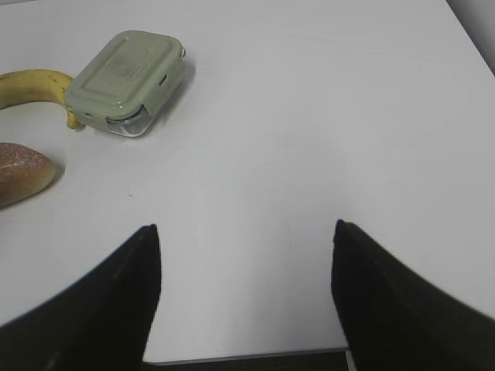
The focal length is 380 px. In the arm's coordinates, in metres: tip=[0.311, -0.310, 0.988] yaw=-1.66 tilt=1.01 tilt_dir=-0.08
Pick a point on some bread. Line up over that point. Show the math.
Bread: pixel (26, 171)
Going straight down, the gripper lands at: (247, 355)
Error right in the image ≈ -0.220 m
Error up in the image ≈ 0.173 m
Image right, in the arm's axes = (cos(yaw), sin(yaw)) = (cos(-1.66), sin(-1.66)) = (-0.089, -0.996)
Image up, in the arm's axes = (-sin(yaw), cos(yaw)) = (0.996, -0.089)
Move = error right × image right + error up × image up = -0.220 × (-0.089, -0.996) + 0.173 × (0.996, -0.089) = (0.192, 0.204) m
Goal = tip + move = (0.311, -0.310) + (0.192, 0.204) = (0.503, -0.106) m
Length of the move = √(0.192² + 0.204²) = 0.280 m
Lined up to begin with (within 0.02 m)? 0.280 ≥ 0.02, so no
